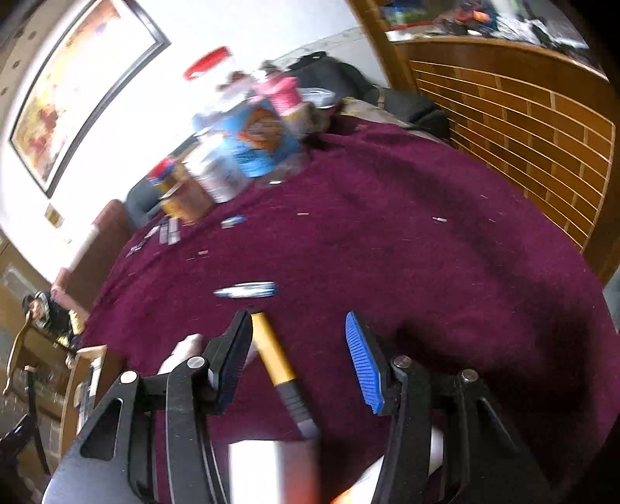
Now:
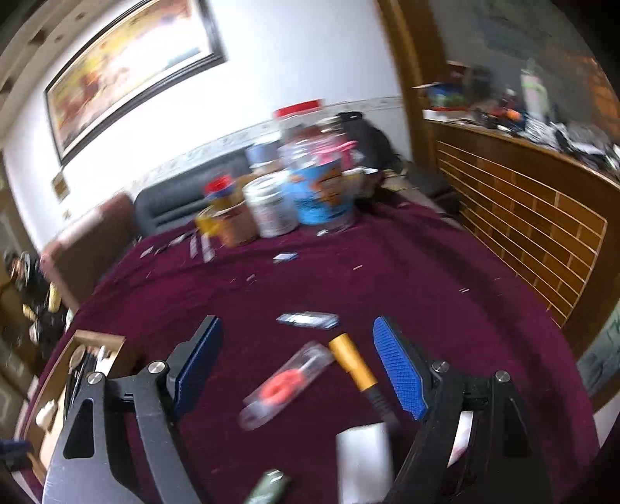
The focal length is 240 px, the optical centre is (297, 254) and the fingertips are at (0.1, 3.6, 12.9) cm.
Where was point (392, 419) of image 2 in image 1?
[311, 427]
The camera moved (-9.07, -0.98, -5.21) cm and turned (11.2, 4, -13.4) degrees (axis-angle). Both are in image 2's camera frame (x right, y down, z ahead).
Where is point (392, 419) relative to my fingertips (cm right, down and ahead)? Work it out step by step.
Same point in image 1: (311, 427)
Lens distortion: too large to triangulate
Depth ≈ 15.0 cm
Right of the camera ≈ 7.7 cm
Down from the camera ≈ 13.4 cm
Offset = (right, down, depth) − fingertips = (7.7, 13.4, 15.0) − (0.1, 3.6, 12.9) = (7.6, 9.8, 2.1) cm
If I closed now, would that point be between the fingertips? no
